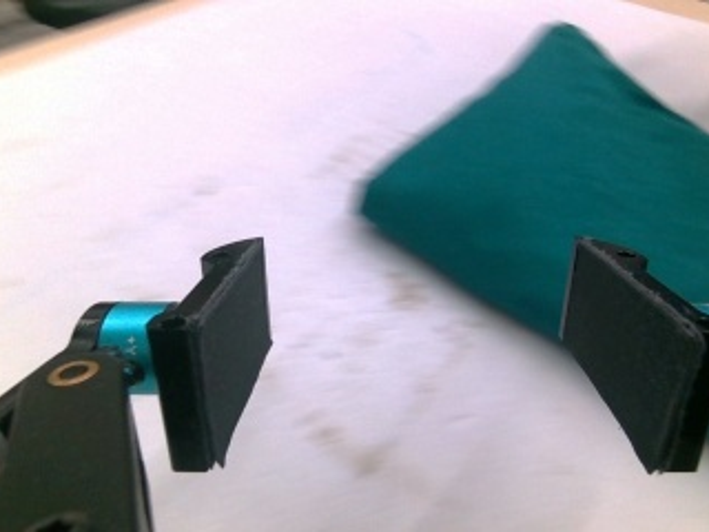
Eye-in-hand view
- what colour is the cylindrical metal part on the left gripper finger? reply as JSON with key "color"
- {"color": "teal blue"}
- The cloth at column 623, row 189 or the spot at column 107, row 342: which one is nearer the camera?
- The spot at column 107, row 342
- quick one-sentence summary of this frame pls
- Two black gripper jaws are open over a pale, marked surface, with a dark green piece of fabric lying on the right.
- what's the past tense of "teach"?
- The past tense of "teach" is "taught".
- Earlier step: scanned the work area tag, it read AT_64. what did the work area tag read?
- It read AT_64.
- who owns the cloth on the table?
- I can't tell who owns the cloth from a photo.
